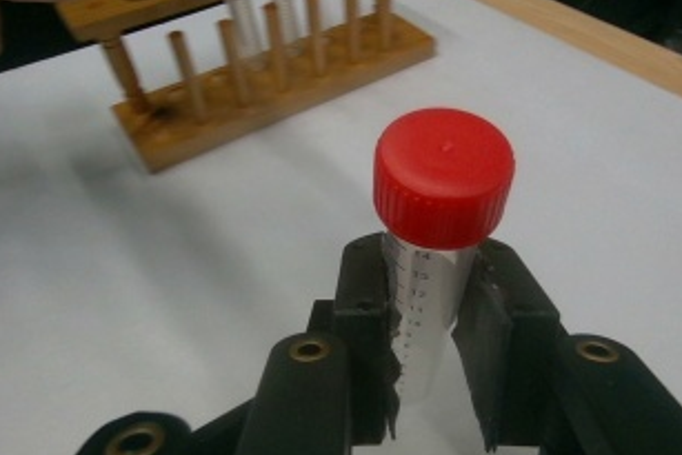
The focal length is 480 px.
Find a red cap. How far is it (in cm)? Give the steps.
Location: (445, 160)
Opposite edges: (443, 109), (443, 247)
Size in the image = 247 - 109 = 138 px
True size ≈ 2.0 cm
Distance = focal length × true size / size in the image = 480 × 2.0 / 138 = 7.0 cm
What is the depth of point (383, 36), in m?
0.366
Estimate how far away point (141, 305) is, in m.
0.245
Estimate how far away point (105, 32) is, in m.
0.266
